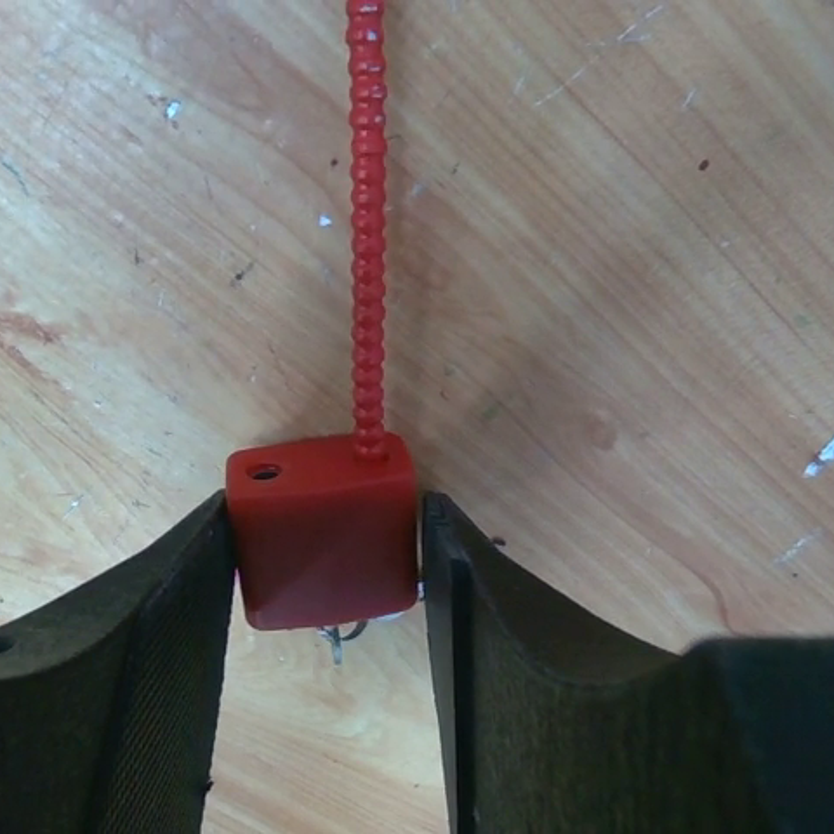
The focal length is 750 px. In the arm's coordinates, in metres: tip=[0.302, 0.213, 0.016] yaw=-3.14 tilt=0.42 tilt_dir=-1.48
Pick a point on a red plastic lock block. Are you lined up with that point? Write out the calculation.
Red plastic lock block: pixel (322, 508)
Where the gripper would land: (333, 510)
Gap right in the image ≈ 0.000 m
Gap up in the image ≈ 0.012 m
Image right, in the arm's axes = (cos(yaw), sin(yaw)) = (cos(-3.14), sin(-3.14)) = (-1.000, -0.002)
Image up, in the arm's axes = (-sin(yaw), cos(yaw)) = (0.002, -1.000)
Move = gap right × image right + gap up × image up = 0.000 × (-1.000, -0.002) + 0.012 × (0.002, -1.000) = (0.000, -0.012) m
Target = tip + move = (0.302, 0.213) + (0.000, -0.012) = (0.302, 0.201) m
Length of the move = √(0.000² + (-0.012)²) = 0.012 m
Lined up (within 0.02 m)? 0.012 < 0.02, so yes
